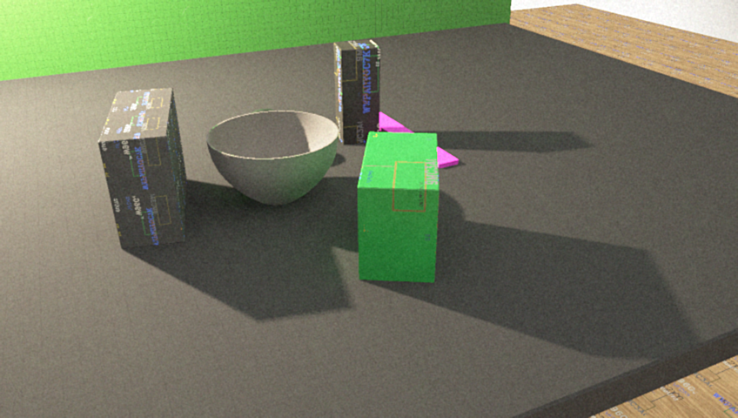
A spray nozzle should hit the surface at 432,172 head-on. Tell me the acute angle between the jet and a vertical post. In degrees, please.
2
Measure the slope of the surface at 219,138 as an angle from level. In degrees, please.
80
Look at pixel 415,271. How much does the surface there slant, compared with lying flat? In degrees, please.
90
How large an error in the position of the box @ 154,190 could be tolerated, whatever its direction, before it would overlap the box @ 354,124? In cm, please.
19.4
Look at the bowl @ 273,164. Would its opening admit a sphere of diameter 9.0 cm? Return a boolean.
true
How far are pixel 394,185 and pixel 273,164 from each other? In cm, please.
14.1
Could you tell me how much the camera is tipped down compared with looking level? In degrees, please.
28
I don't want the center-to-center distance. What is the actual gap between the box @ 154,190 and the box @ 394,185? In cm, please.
16.6
